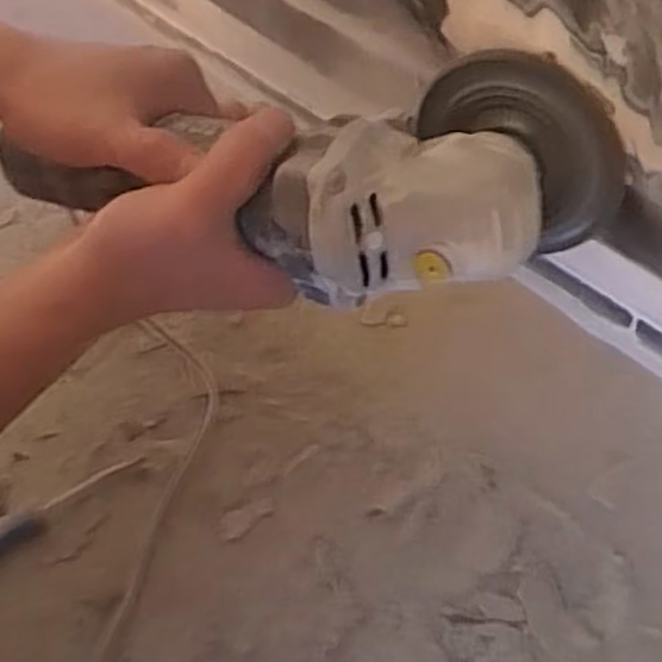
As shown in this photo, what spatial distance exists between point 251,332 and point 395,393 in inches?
5.96

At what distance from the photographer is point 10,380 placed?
0.358 m

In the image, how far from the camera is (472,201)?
29.9cm

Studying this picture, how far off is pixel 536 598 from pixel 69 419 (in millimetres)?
407

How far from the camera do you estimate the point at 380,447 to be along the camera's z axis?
696 mm

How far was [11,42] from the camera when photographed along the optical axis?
14.15 inches

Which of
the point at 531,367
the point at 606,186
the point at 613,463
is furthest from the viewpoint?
the point at 531,367

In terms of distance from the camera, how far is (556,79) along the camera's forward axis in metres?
0.313

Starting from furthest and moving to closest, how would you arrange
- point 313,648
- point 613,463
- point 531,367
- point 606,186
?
1. point 531,367
2. point 613,463
3. point 313,648
4. point 606,186

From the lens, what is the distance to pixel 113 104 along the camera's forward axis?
354 mm

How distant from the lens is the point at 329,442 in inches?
27.59

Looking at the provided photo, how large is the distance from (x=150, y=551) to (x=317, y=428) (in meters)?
0.161

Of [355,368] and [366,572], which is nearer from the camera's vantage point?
[366,572]

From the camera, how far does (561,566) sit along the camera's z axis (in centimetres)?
62.0

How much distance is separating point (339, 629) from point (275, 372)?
0.776ft

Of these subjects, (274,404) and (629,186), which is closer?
(629,186)

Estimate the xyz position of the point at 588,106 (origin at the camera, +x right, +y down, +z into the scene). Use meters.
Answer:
(0.103, -0.090, 0.313)

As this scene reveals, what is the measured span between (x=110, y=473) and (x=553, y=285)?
1.325 feet

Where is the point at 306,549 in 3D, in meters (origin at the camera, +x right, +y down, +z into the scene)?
(-0.016, 0.161, 0.636)

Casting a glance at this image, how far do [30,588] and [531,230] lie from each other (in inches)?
19.23

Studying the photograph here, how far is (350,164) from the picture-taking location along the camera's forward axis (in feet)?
0.990

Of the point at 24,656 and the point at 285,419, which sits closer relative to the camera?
the point at 24,656

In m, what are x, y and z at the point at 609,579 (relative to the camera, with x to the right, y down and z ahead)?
(0.207, 0.182, 0.612)
